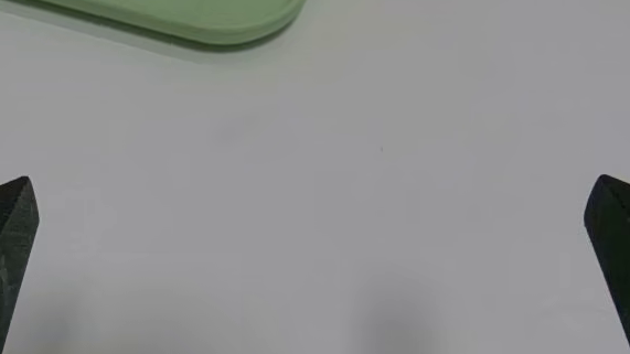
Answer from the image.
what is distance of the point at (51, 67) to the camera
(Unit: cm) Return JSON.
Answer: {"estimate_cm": 26.8}
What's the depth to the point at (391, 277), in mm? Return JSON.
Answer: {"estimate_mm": 225}
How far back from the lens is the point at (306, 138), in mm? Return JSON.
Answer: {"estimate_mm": 258}
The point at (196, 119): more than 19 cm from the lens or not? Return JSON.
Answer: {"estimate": true}
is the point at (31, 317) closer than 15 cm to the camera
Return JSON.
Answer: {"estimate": false}
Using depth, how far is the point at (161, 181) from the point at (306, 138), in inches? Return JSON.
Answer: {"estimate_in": 2.1}
